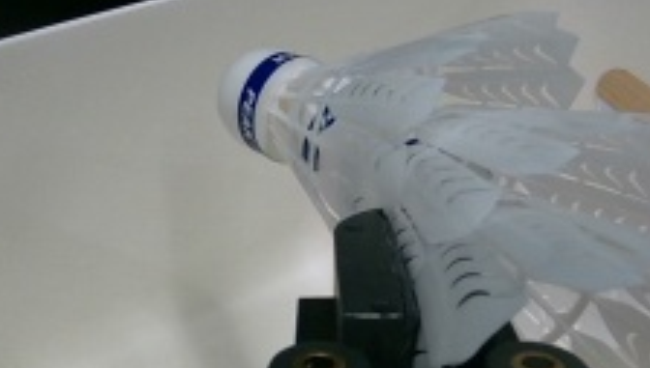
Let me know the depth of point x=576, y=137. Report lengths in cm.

The camera is 13.4 centimeters from point x=576, y=137.

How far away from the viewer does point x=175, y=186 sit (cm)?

Point x=175, y=186 sits about 24.0 centimeters away.

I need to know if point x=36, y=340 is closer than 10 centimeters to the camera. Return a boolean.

False

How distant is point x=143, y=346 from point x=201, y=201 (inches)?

2.7 inches or so.

